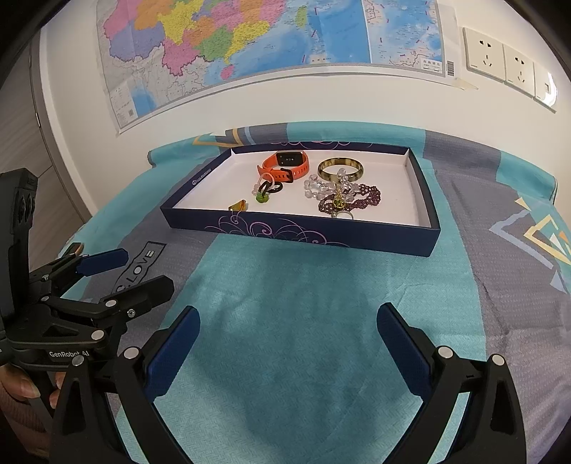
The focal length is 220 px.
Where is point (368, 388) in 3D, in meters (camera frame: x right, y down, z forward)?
(0.048, 0.084, 0.103)

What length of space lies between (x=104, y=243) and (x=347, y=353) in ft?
1.209

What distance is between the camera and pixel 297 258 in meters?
0.186

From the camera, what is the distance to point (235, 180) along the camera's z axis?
12.33 inches

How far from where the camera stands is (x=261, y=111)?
0.379m

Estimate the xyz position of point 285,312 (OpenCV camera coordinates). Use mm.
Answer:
(-1, 48, 152)

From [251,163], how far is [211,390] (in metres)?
0.332

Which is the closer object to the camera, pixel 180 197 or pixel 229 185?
pixel 180 197

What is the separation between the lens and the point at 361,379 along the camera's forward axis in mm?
108

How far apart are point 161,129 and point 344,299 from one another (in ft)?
2.052

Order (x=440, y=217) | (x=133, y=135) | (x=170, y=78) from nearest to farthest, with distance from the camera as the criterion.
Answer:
1. (x=440, y=217)
2. (x=170, y=78)
3. (x=133, y=135)

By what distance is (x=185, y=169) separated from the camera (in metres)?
0.418

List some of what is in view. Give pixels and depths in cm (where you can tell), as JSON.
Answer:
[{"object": "striped bangle", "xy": [340, 169]}, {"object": "clear bead bracelet", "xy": [321, 187]}, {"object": "shallow dark blue box", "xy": [296, 232], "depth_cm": 19.2}, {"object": "dark red bead string", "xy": [358, 203]}, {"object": "orange watch", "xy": [286, 164]}, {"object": "map", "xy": [268, 46]}]

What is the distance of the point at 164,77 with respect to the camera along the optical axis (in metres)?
0.357

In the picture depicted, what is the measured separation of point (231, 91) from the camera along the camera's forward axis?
14.24 inches

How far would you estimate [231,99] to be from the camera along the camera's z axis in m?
0.375

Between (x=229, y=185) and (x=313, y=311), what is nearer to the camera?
(x=313, y=311)

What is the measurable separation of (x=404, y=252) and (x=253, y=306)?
13.1 centimetres
